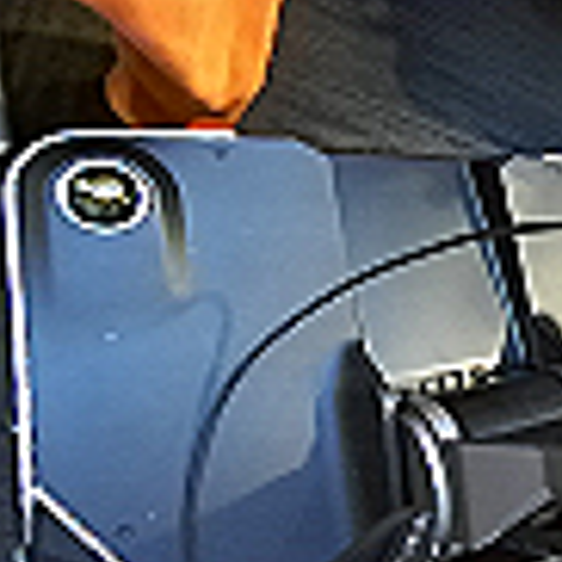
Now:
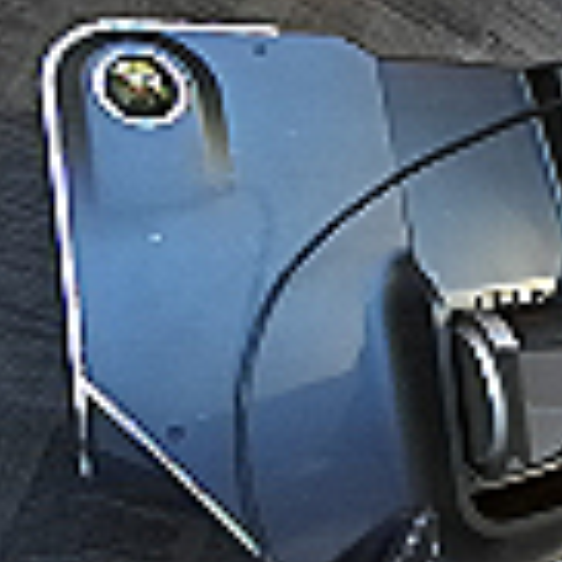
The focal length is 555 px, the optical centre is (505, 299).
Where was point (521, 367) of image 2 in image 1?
[464, 460]
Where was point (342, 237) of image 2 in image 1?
[299, 333]
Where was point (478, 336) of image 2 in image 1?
[423, 426]
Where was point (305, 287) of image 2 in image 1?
[260, 379]
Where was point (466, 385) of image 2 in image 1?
[410, 470]
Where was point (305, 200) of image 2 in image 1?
[260, 296]
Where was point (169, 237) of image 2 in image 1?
[126, 336]
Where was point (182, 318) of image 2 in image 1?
[135, 417]
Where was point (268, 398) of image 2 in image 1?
[219, 492]
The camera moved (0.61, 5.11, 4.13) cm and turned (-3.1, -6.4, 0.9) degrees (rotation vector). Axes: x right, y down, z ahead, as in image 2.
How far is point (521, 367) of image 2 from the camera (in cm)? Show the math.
Same point in image 1: (464, 460)
Lens distortion: small
With the camera's turn undone = (464, 460) rotated by (3.1, 6.4, -0.9) degrees = (528, 428)
Parallax in y = 428 - 367 = 61 px
Pixels from centre = 428 - 299 = 129 px
Depth = (focal length * move down - pixels from centre * move ahead) / parallax = (555 * 5.11 - 129 * 4.13) / 61 = (2836.05 - 532.77) / 61 = 2303.28 / 61 = 37.8 cm
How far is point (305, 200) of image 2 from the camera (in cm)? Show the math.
Same point in image 1: (260, 296)
Lens distortion: small
With the camera's turn undone = (260, 296) rotated by (3.1, 6.4, -0.9) degrees = (330, 270)
Parallax in y = 270 - 200 = 70 px
Pixels from centre = 270 - 299 = -29 px
Depth = (focal length * move down - pixels from centre * move ahead) / parallax = (555 * 5.11 - (-29) * 4.13) / 70 = (2836.05 - (-119.77)) / 70 = 2955.82 / 70 = 42.2 cm
